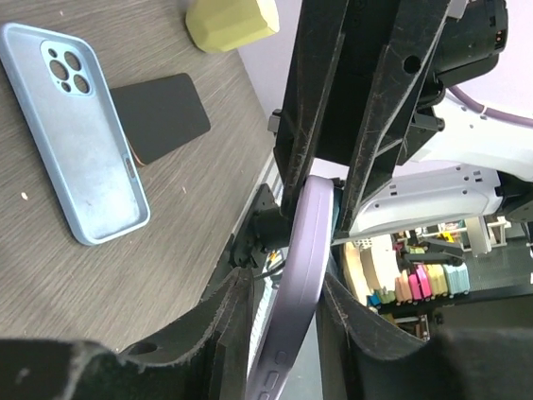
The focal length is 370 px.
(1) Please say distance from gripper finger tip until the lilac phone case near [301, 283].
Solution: 1.4 in.
